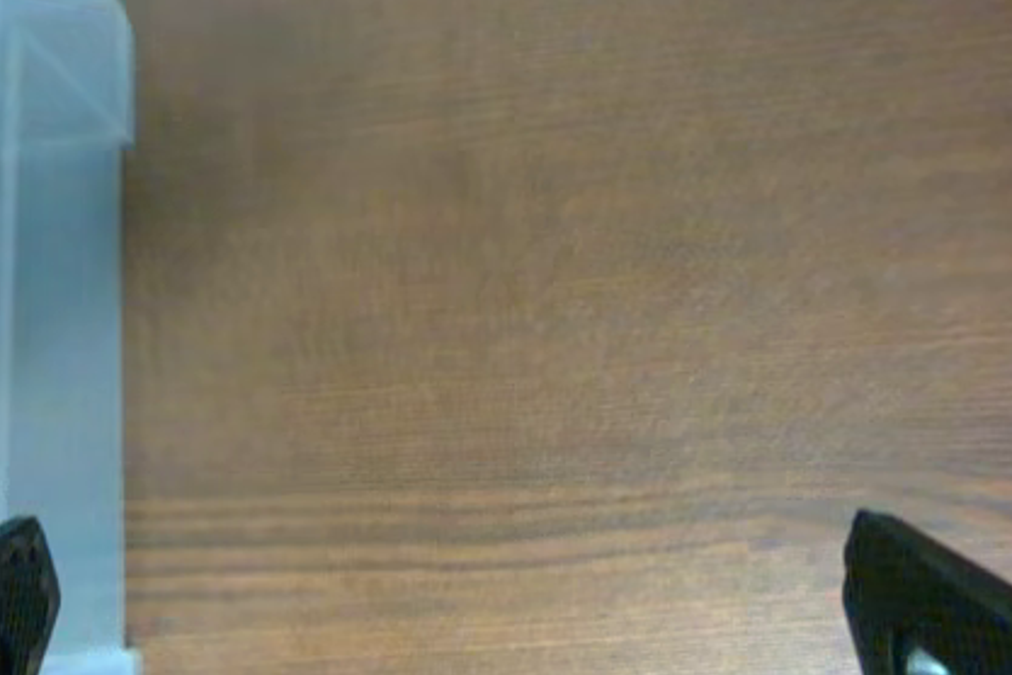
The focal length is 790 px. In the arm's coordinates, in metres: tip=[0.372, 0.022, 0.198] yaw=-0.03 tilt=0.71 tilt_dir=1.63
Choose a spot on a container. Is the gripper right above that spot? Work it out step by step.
Container: pixel (18, 6)
Where the gripper would land: (470, 523)
Offset right in the image ≈ -0.138 m
Offset up in the image ≈ 0.154 m
Image right, in the arm's axes = (cos(yaw), sin(yaw)) = (cos(-0.03), sin(-0.03)) = (1.000, -0.030)
Image up, in the arm's axes = (-sin(yaw), cos(yaw)) = (0.030, 1.000)
Move = offset right * image right + offset up * image up = -0.138 * (1.000, -0.030) + 0.154 * (0.030, 1.000) = (-0.133, 0.158) m
Goal = tip + move = (0.372, 0.022) + (-0.133, 0.158) = (0.239, 0.180) m
Length of the move = sqrt((-0.133)^2 + 0.158^2) = 0.207 m
Lined up (within 0.02 m)? 0.207 >= 0.02, so no
